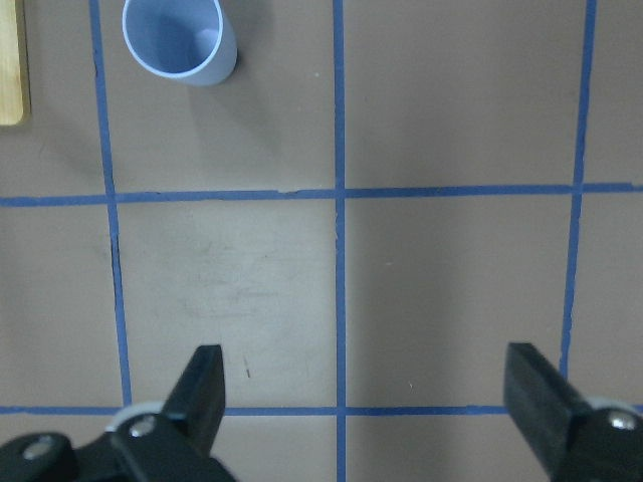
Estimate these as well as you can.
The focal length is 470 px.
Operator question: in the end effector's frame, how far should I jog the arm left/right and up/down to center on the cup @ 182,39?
left 16.0 centimetres / up 16.6 centimetres
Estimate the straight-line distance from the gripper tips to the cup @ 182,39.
40.1 centimetres
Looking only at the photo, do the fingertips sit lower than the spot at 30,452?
no
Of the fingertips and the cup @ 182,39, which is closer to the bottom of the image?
the fingertips
